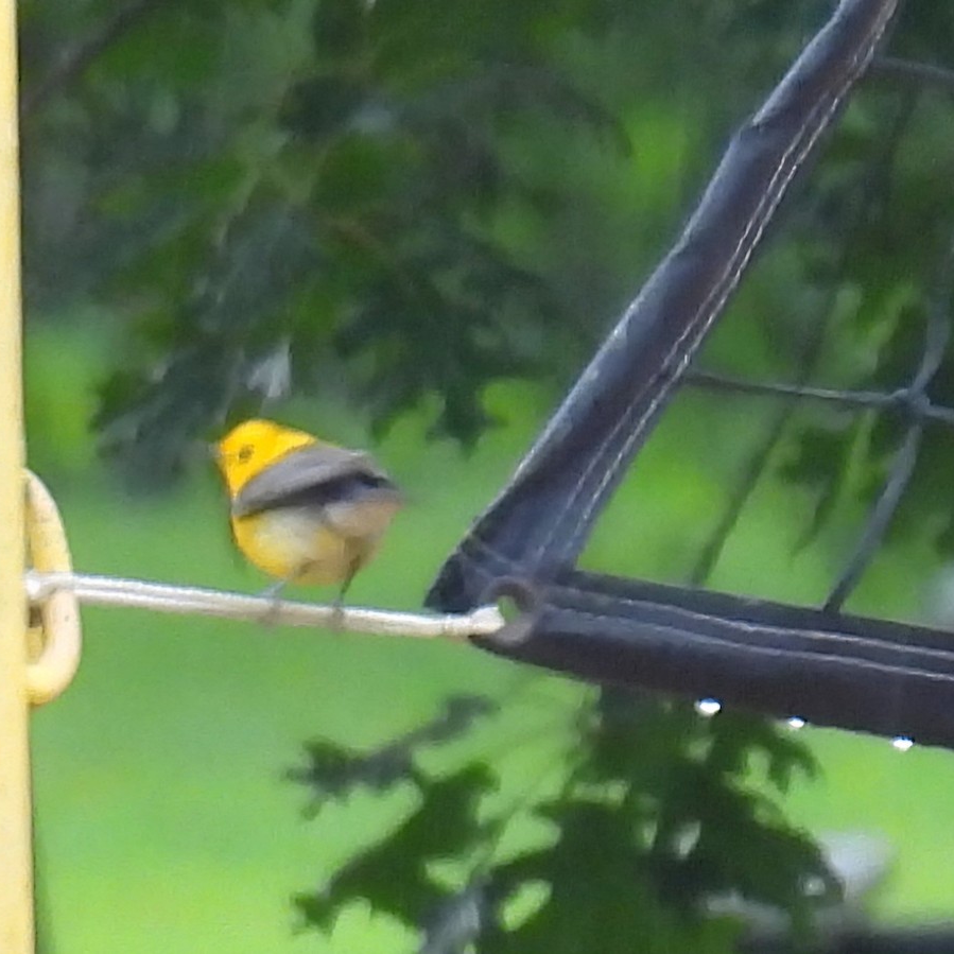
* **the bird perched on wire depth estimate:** 1.48 metres.
